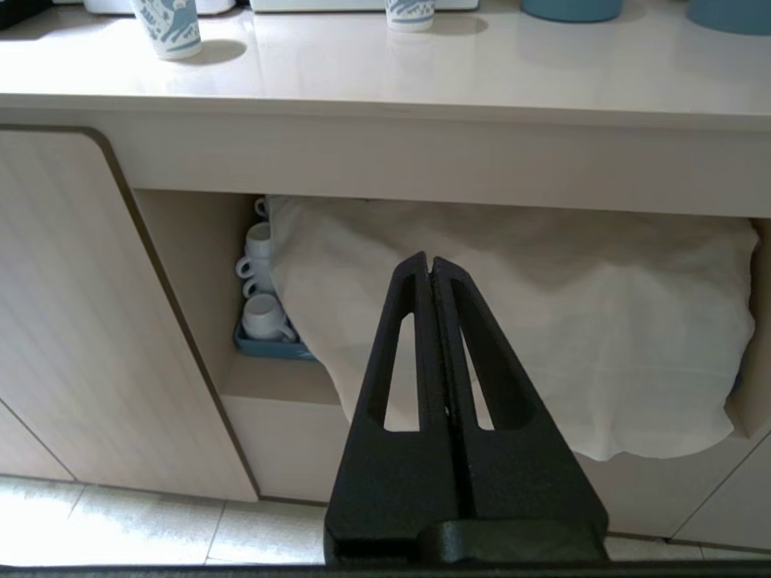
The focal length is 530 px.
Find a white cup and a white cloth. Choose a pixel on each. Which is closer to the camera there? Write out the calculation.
White cup: pixel (264, 319), depth ≈ 84.6 cm
White cloth: pixel (613, 287), depth ≈ 70.9 cm
Comparison: 70.9 < 84.6
Answer: white cloth
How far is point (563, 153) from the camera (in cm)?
47.1
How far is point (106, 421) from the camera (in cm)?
91.0
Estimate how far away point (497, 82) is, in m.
0.479
